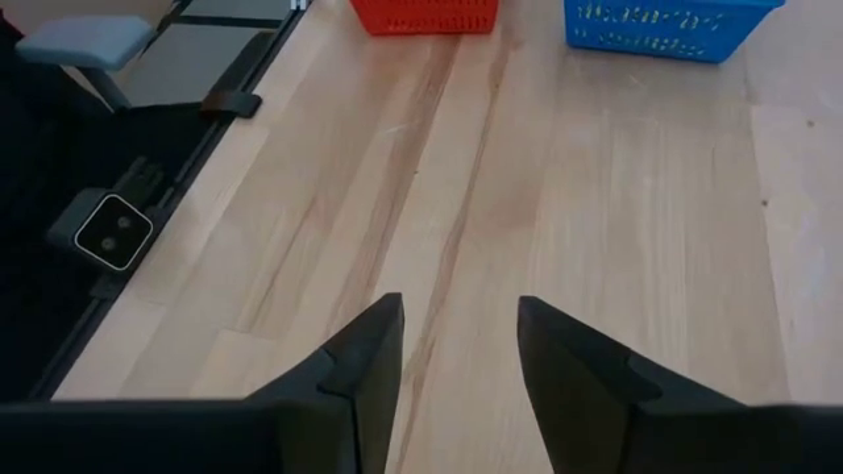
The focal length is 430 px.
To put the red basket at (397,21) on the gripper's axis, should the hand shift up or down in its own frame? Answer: In gripper coordinates, pointing straight at the red basket at (397,21) requires the gripper to move up.
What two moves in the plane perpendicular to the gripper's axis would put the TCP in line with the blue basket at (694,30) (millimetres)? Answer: It's 194 millimetres to the right and 91 millimetres up in the gripper's frame.
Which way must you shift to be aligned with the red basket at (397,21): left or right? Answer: Going by the photo, left.
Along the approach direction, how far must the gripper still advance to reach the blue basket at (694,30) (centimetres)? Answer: Roughly 26.2 centimetres.
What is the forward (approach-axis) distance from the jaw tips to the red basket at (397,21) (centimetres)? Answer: 35.5 centimetres or so.
